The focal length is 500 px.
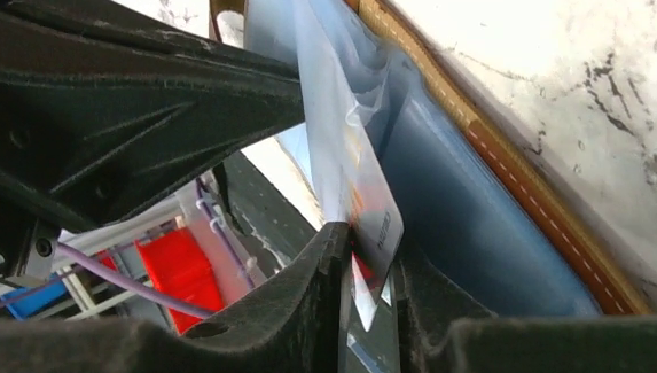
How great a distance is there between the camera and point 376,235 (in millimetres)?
129

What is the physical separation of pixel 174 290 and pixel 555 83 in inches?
29.86

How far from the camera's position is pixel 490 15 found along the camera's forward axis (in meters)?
0.089

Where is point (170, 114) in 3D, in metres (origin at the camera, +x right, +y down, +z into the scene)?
(-0.045, -0.021, 0.150)

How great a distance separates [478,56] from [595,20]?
0.091 ft

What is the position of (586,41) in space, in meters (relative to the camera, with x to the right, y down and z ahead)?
(0.041, -0.023, 0.073)

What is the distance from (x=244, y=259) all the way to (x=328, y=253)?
355 mm

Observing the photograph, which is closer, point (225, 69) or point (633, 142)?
point (633, 142)

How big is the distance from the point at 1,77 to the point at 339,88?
7.7cm

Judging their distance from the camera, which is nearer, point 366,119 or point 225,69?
point 366,119

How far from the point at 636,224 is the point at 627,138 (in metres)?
0.016

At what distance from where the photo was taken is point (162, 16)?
1.131ft

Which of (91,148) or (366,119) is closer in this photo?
(366,119)

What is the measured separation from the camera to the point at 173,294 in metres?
0.773

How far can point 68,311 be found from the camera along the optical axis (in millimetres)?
2512

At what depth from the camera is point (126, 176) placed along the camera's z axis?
0.168 meters

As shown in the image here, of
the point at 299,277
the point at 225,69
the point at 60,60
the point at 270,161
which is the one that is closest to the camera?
the point at 299,277

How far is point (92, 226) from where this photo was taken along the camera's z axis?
0.168 metres

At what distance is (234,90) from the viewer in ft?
0.480

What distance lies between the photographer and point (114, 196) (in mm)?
169

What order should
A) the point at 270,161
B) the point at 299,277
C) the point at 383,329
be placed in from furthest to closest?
1. the point at 270,161
2. the point at 383,329
3. the point at 299,277

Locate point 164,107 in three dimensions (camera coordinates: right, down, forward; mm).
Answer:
(-46, -23, 147)

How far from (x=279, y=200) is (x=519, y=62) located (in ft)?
0.680
